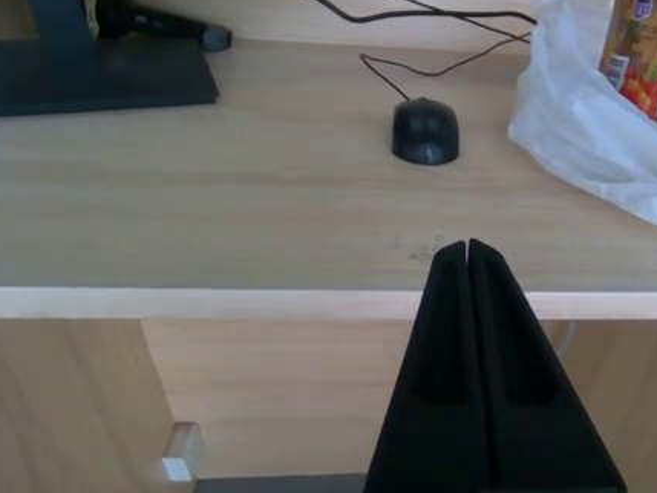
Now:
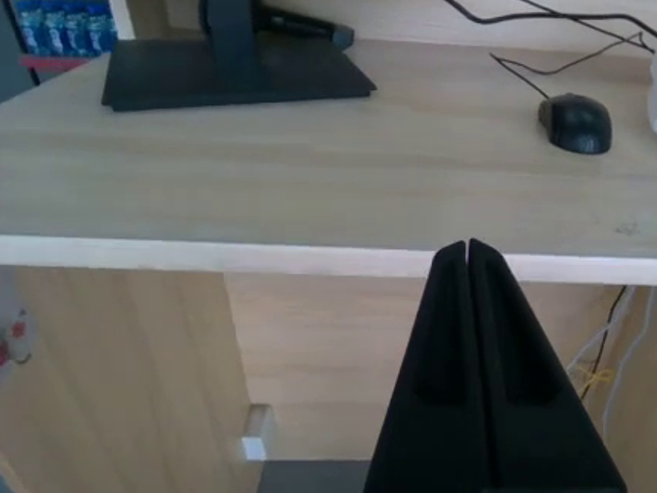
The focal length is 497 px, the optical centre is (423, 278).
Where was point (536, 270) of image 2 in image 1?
[296, 305]
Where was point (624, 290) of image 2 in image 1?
hidden
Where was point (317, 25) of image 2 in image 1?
[192, 25]
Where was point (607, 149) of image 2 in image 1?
[452, 159]
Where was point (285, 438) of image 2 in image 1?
[214, 457]
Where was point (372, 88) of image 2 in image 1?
[216, 93]
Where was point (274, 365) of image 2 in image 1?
[194, 381]
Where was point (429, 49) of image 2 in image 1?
[313, 51]
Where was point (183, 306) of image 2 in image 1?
[63, 327]
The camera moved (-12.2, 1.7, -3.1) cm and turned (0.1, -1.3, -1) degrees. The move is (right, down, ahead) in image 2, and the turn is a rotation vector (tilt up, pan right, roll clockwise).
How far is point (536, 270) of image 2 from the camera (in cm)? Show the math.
Same point in image 1: (296, 305)
Lens distortion: small
With the camera's turn undone = (296, 305) rotated by (-0.1, 1.3, 1) degrees = (307, 304)
Disparity in x = 307 - 536 = -229 px
Pixels from centre = 307 - 423 = -116 px
Depth = (focal length * move right - pixels from centre * move ahead) / disparity = (497 * (-12.2) - (-116) * (-3.1)) / (-229) = (-6063.4 - 359.6) / (-229) = -6423 / (-229) = 28.0 cm
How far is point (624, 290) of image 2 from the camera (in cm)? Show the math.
Same point in image 1: hidden, so can't triangulate
Depth by eye ~ 89.6 cm
